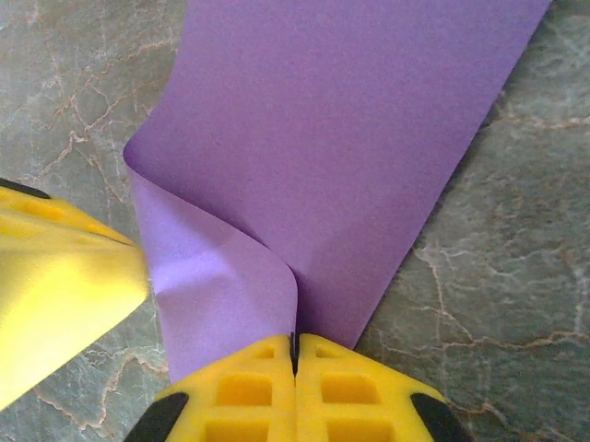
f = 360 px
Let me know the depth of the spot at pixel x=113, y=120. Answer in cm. 13.6 centimeters.
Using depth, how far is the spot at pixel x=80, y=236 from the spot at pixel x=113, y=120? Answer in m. 0.071 meters.
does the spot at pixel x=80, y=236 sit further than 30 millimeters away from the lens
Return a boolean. True
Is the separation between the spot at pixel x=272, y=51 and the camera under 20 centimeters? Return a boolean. True
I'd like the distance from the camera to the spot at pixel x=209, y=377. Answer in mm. 70 millimeters.
